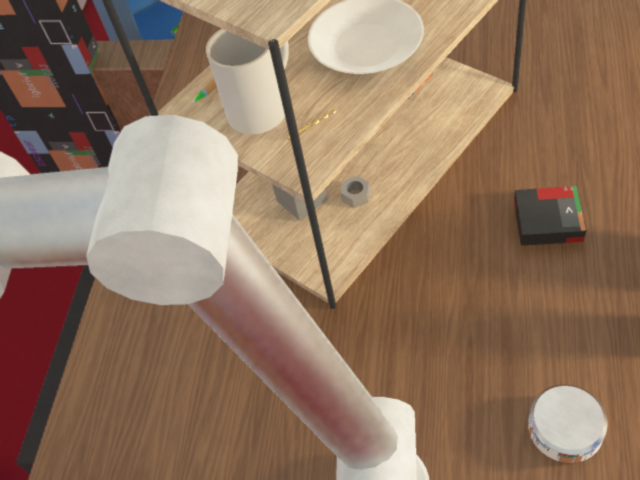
What's the length of the vector from the plate @ x=365, y=35 to the can @ x=567, y=423?
about 53.3 cm
What's the length of the vector from the nut @ x=352, y=186 to pixel x=475, y=37?
about 38.2 cm
What's the length of the vector from the mug @ x=246, y=82 to pixel x=334, y=282?
about 32.1 cm
What's the length of the vector from pixel x=291, y=107 to pixel x=580, y=59?
about 69.8 cm
What's the length of the vector from pixel x=287, y=202 to pixel x=196, y=226?
about 69.6 cm
Which of the nut @ x=352, y=186 and the can @ x=567, y=423 is the camera farther from?
the nut
Can you tell how far the plate @ x=365, y=35 is from the camera?
about 103.0 cm
Is the distance from the camera to pixel x=580, y=59 greater than the distance to the mug @ x=246, y=82?
yes
